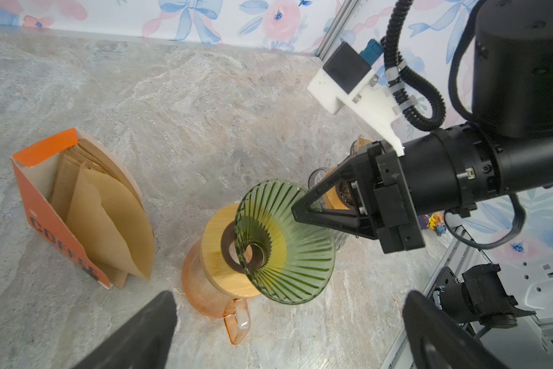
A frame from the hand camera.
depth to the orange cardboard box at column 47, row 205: 0.21m
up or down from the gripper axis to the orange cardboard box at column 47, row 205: down
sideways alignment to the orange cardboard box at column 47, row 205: left 0.21m
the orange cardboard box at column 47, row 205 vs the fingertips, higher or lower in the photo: higher
